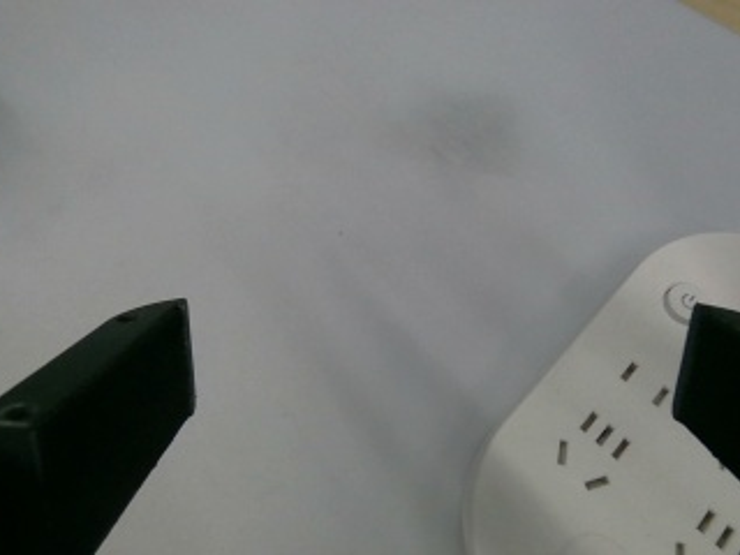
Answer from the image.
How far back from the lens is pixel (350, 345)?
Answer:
219 millimetres
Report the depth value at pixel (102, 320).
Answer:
232 millimetres
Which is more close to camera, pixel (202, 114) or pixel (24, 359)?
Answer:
pixel (24, 359)
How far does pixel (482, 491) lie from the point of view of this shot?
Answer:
164 millimetres
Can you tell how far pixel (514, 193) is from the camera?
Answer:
243 millimetres
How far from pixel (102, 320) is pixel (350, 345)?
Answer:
115 millimetres
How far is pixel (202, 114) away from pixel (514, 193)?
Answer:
173 millimetres
